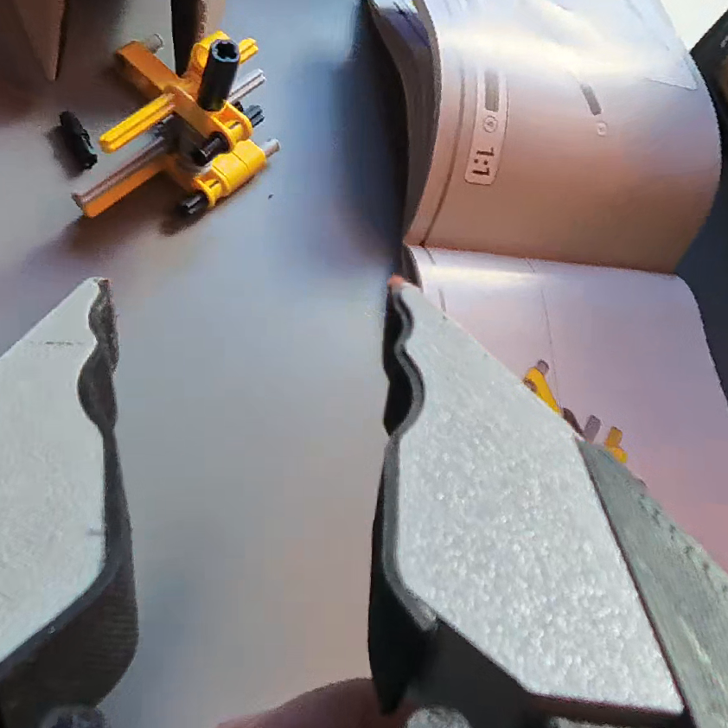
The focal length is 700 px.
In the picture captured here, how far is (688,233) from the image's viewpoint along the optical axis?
0.25 metres

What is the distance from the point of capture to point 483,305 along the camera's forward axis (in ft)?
0.69

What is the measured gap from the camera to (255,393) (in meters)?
0.18

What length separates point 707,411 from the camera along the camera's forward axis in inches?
9.15

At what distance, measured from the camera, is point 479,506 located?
0.281 ft

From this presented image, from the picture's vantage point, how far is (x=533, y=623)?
73mm

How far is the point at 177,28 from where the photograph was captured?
7.59 inches

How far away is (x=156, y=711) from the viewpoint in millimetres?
139

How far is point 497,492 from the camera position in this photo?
8.8cm
